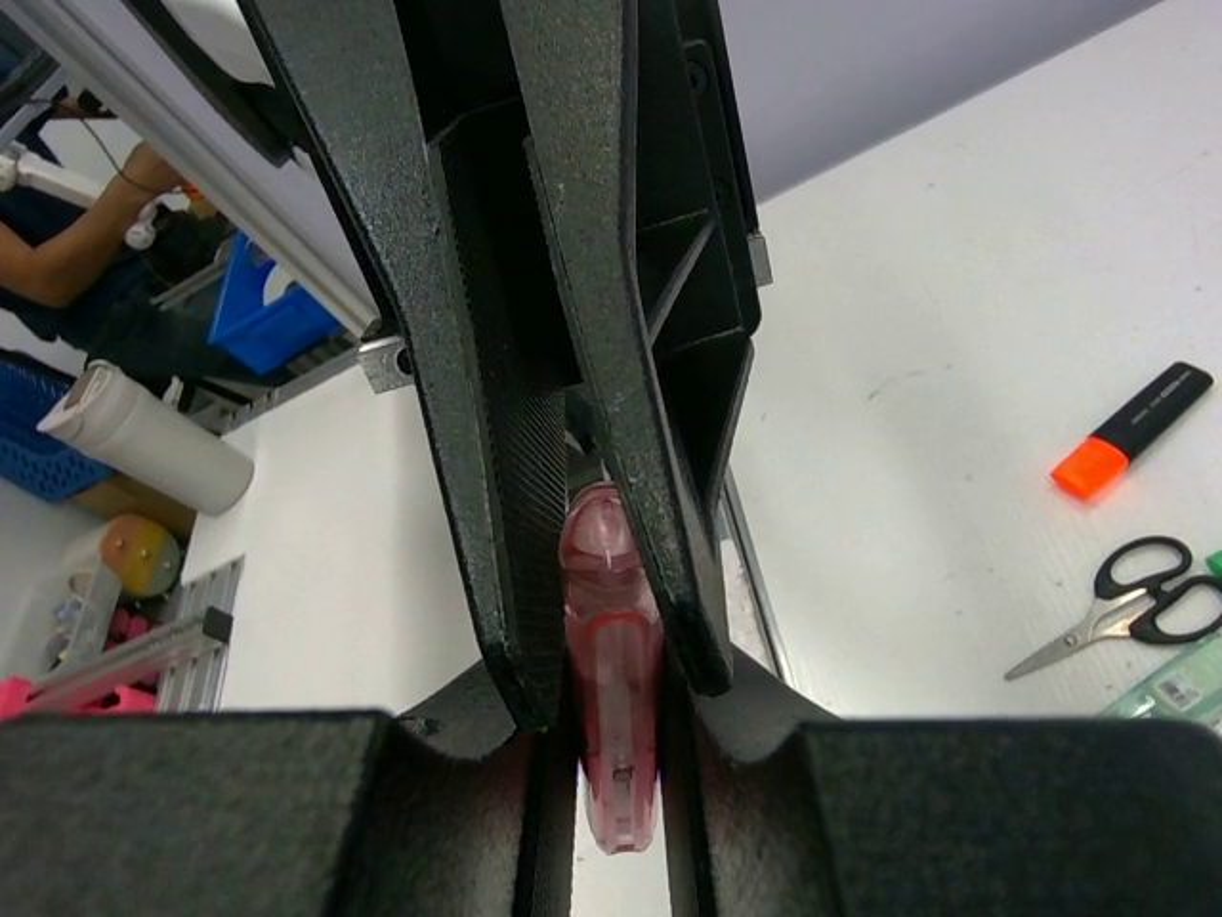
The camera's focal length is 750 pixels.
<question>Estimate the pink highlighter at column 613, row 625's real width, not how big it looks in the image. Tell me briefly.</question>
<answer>I'd estimate 1.0 centimetres.</answer>
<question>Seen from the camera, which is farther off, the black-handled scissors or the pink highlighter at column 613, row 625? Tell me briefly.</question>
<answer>The black-handled scissors is the farther one.</answer>
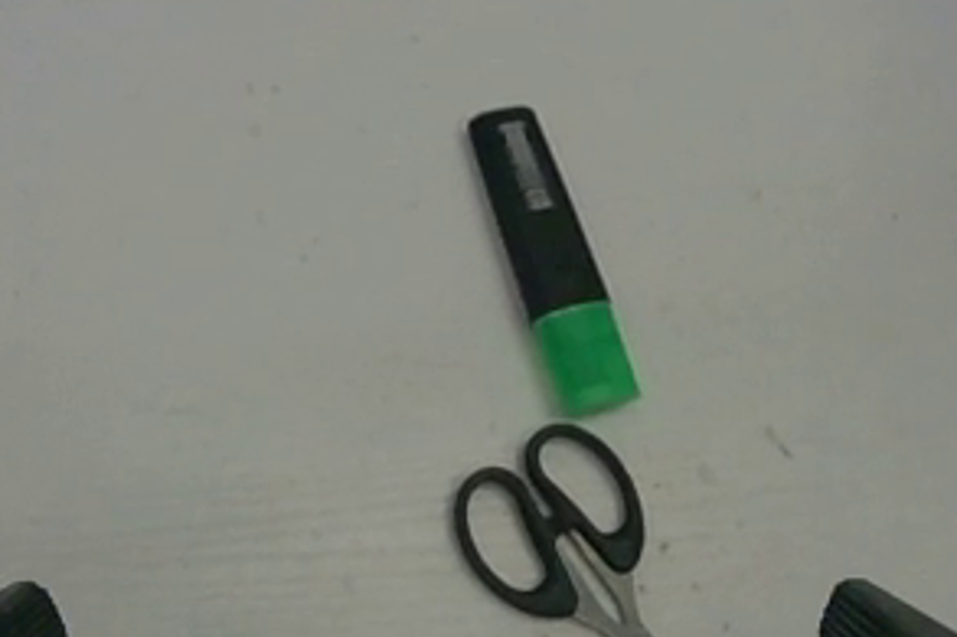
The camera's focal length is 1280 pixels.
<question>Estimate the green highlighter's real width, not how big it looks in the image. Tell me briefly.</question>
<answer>I'd estimate 2.6 centimetres.</answer>
